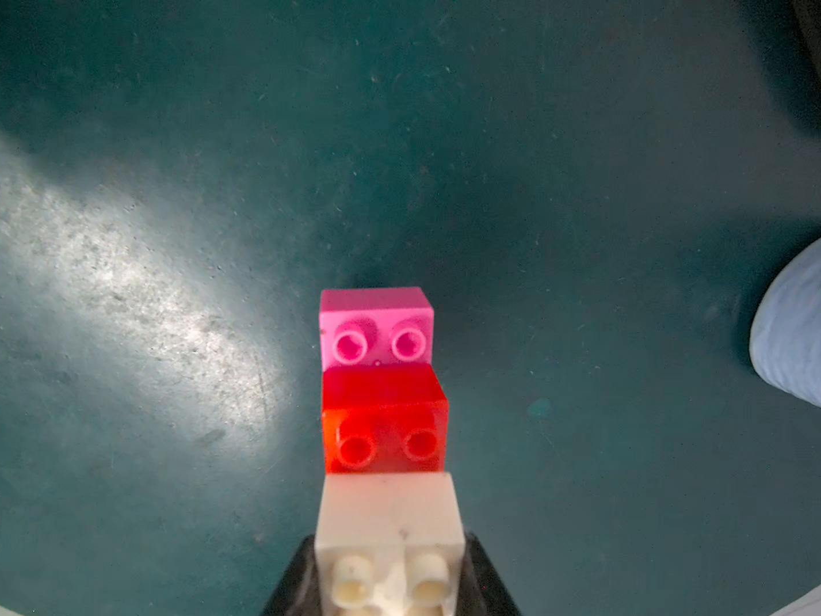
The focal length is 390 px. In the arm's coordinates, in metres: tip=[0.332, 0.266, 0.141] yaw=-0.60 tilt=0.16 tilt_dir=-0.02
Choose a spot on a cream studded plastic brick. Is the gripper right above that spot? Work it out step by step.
Cream studded plastic brick: at (389, 527)
Where the gripper would land: (380, 560)
Gap right in the picture ~ 0.002 m
Gap up in the picture ~ 0.013 m
Picture right, in the arm's axes = (cos(yaw), sin(yaw)) = (cos(-0.60), sin(-0.60)) = (0.825, -0.565)
Picture up, in the arm's axes = (-sin(yaw), cos(yaw)) = (0.565, 0.825)
Move = gap right * picture right + gap up * picture up = 0.002 * (0.825, -0.565) + 0.013 * (0.565, 0.825) = (0.009, 0.010) m
Target = tip + move = (0.332, 0.266) + (0.009, 0.010) = (0.341, 0.276) m
Length of the move = sqrt(0.009**2 + 0.010**2) = 0.013 m
Lined up (within 0.02 m)? 0.013 < 0.02, so yes
